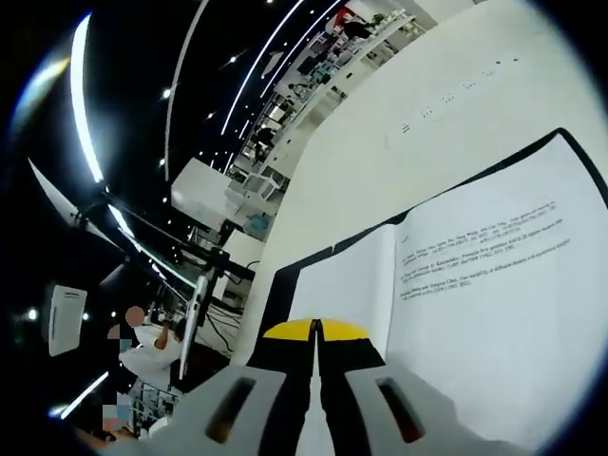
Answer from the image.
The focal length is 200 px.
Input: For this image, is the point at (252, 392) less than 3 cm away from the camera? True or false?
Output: false
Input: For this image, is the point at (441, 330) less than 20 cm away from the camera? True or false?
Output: true
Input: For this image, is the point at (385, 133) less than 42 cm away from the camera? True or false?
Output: true
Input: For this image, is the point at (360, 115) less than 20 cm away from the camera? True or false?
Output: false
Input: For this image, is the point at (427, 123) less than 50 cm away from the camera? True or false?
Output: true
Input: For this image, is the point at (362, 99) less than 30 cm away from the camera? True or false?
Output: false
